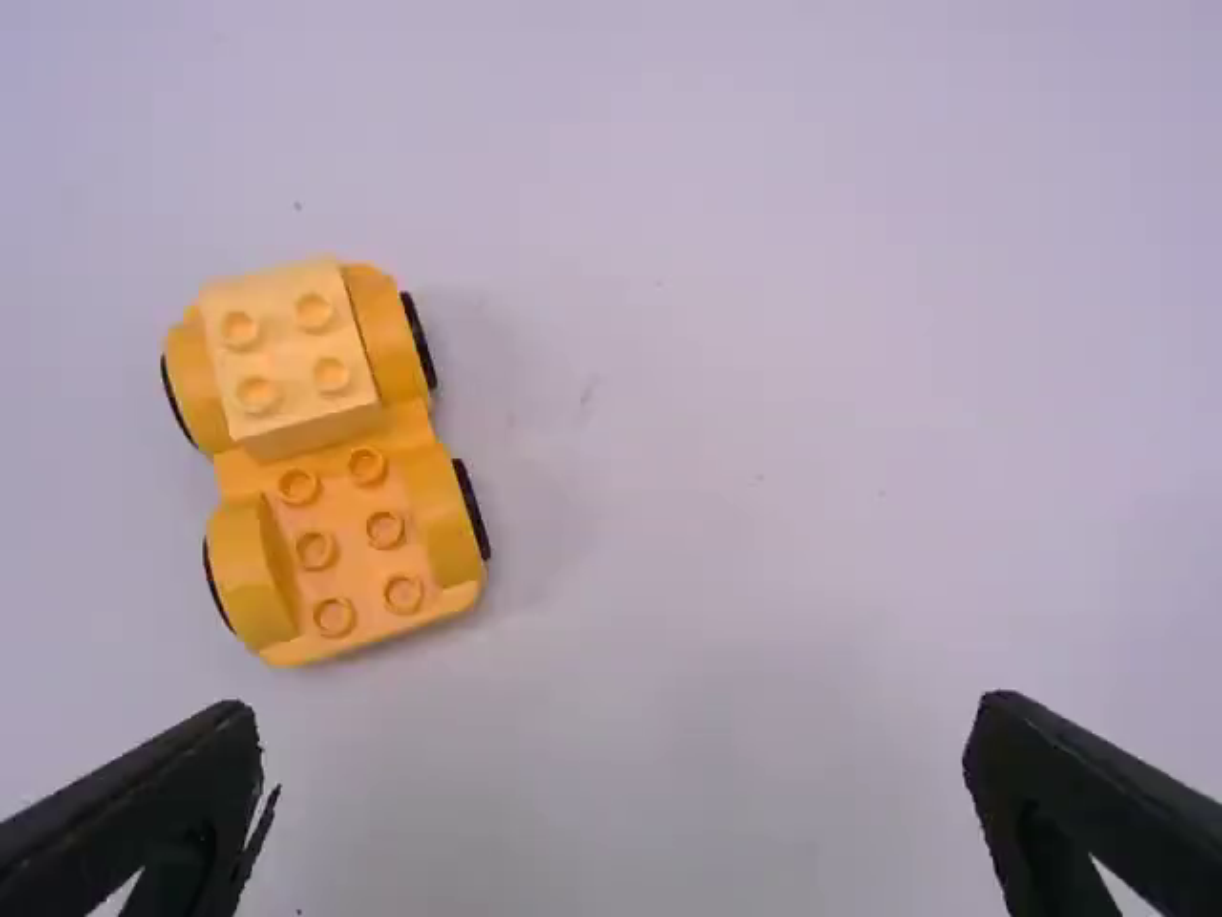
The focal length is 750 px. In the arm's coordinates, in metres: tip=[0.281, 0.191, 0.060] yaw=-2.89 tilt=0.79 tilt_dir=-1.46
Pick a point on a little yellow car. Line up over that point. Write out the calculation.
Little yellow car: at (354, 528)
Where the gripper would land: (564, 732)
Gap right in the image ~ -0.051 m
Gap up in the image ~ 0.045 m
Image right, in the arm's axes = (cos(yaw), sin(yaw)) = (cos(-2.89), sin(-2.89)) = (-0.969, -0.249)
Image up, in the arm's axes = (-sin(yaw), cos(yaw)) = (0.249, -0.969)
Move = gap right * image right + gap up * image up = -0.051 * (-0.969, -0.249) + 0.045 * (0.249, -0.969) = (0.061, -0.031) m
Target = tip + move = (0.281, 0.191) + (0.061, -0.031) = (0.342, 0.160) m
Distance to move = sqrt(0.061**2 + (-0.031)**2) = 0.068 m
Lined up to begin with (within 0.02 m)? 0.068 >= 0.02, so no
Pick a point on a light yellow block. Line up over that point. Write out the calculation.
Light yellow block: at (294, 363)
Where the gripper would land: (564, 732)
Gap right in the image ~ -0.065 m
Gap up in the image ~ 0.078 m
Image right, in the arm's axes = (cos(yaw), sin(yaw)) = (cos(-2.89), sin(-2.89)) = (-0.969, -0.249)
Image up, in the arm's axes = (-sin(yaw), cos(yaw)) = (0.249, -0.969)
Move = gap right * image right + gap up * image up = -0.065 * (-0.969, -0.249) + 0.078 * (0.249, -0.969) = (0.082, -0.059) m
Target = tip + move = (0.281, 0.191) + (0.082, -0.059) = (0.363, 0.132) m
Distance to move = sqrt(0.082**2 + (-0.059)**2) = 0.101 m
Lined up to begin with (within 0.02 m)? 0.101 >= 0.02, so no
